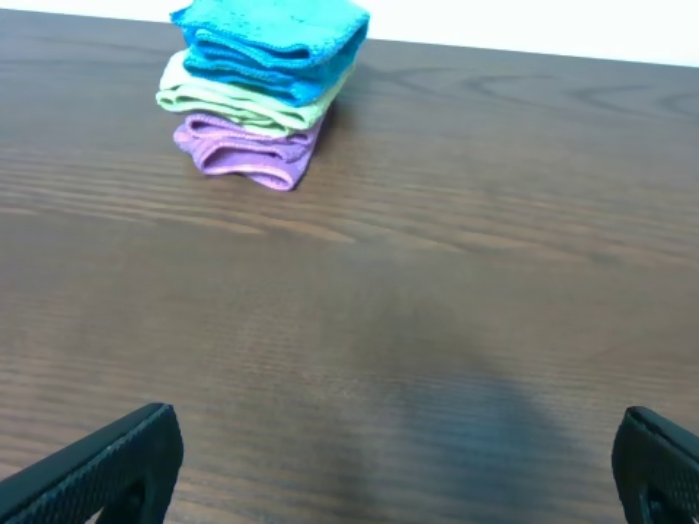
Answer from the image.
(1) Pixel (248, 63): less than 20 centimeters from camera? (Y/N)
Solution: N
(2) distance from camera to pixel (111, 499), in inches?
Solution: about 3.1 inches
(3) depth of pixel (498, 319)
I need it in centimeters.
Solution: about 27.4 centimeters
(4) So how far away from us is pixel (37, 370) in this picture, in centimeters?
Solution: about 25.6 centimeters
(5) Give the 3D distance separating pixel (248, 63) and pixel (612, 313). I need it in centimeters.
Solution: about 29.1 centimeters
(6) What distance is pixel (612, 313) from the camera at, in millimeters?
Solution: about 276 millimeters
